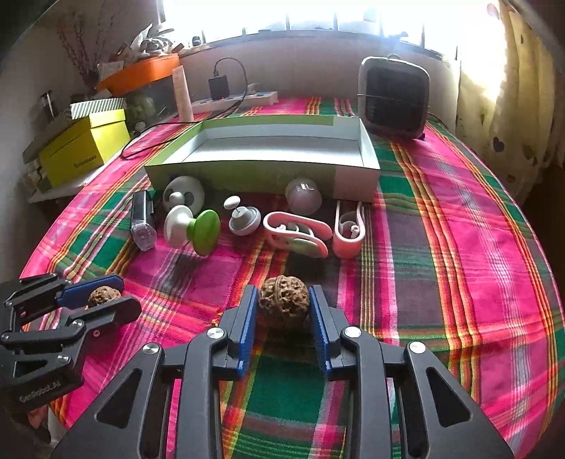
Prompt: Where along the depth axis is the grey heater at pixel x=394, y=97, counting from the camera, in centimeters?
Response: 24.6 centimeters

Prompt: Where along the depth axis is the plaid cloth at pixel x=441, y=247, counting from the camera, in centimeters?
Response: 14.2 centimeters

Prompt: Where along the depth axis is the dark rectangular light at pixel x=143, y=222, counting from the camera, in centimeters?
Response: 15.1 centimeters

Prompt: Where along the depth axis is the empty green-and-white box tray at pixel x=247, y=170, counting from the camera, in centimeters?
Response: 18.4 centimeters

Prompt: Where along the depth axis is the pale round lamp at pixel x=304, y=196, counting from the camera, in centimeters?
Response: 16.2 centimeters

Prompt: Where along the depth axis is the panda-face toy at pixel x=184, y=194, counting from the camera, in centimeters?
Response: 18.0 centimeters

